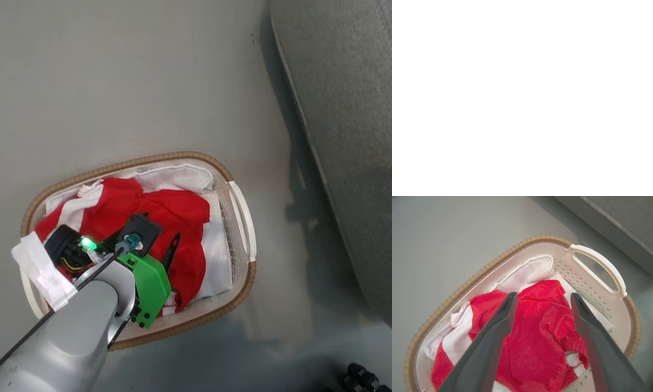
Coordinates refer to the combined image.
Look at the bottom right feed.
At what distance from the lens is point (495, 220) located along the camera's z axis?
0.42 metres

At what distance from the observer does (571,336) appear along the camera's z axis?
222 mm

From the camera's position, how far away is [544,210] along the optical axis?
42.8cm

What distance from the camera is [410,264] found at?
0.39 metres

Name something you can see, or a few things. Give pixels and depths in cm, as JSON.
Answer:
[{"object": "red shorts", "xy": [539, 327], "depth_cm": 23.4}, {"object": "basket", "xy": [534, 239], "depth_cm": 23.9}]

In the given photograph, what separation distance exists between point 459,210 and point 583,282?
16.67 inches

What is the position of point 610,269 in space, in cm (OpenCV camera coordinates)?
(12.9, -3.7, 17.7)

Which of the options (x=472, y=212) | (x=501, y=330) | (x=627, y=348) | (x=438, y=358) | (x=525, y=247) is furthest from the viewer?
(x=472, y=212)

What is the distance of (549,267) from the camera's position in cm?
28.3

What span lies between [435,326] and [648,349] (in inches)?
20.24

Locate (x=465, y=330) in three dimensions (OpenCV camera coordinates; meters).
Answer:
(-0.088, 0.057, 0.215)

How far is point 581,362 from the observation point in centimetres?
21.8

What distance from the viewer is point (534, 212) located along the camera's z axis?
42.4 cm

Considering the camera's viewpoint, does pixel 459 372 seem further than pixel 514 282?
No

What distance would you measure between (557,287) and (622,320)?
126 millimetres

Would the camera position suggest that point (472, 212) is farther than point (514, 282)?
Yes

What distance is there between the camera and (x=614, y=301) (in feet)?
0.67

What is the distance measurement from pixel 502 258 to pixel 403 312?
32.1cm
